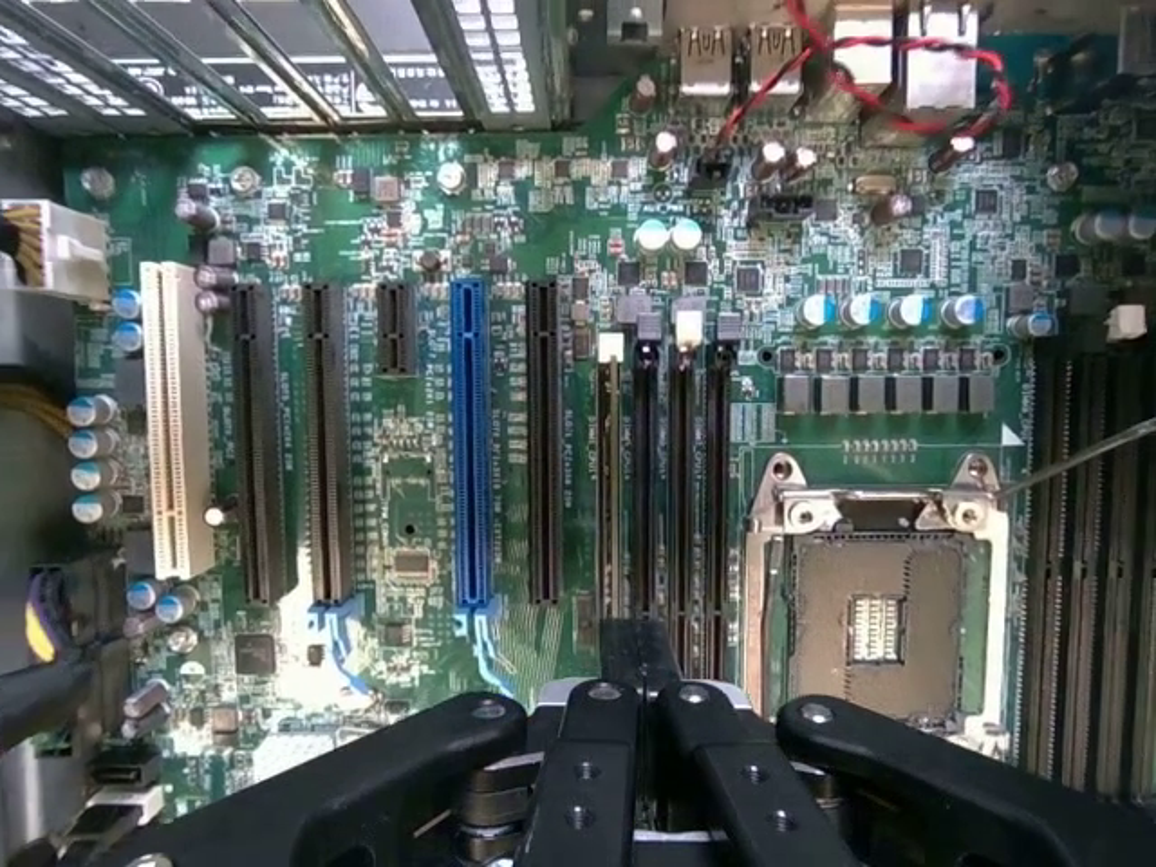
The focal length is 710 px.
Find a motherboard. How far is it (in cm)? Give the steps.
Location: (466, 398)
Edge pixels: (89, 462), (1032, 397)
Span in the image = √((1032 - 89)² + (462 - 397)²) = 945 px
True span ≈ 27.2 cm
Depth = focal length × true span / span in the image = 710 × 27.2 / 945 = 20.4 cm
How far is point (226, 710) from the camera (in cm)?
21.2
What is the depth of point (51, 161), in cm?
20.0
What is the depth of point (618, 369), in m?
0.201
